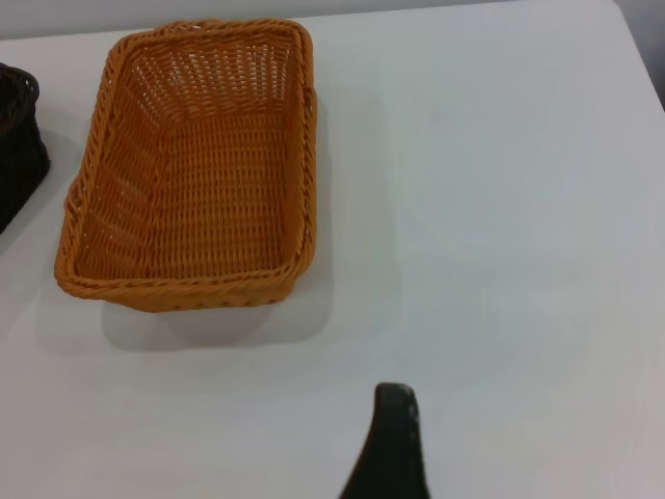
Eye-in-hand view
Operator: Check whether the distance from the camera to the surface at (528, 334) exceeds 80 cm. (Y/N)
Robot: N
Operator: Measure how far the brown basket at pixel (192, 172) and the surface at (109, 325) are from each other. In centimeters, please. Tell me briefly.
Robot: About 17.4 cm apart.
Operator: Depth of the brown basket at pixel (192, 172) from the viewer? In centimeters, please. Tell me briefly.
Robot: Close to 62.9 cm.
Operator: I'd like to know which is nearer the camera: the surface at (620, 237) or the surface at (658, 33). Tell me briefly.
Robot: the surface at (620, 237)
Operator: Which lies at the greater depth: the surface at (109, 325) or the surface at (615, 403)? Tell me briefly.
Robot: The surface at (109, 325) is further.
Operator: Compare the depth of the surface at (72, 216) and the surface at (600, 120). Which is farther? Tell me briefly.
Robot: The surface at (600, 120), it's more distant.
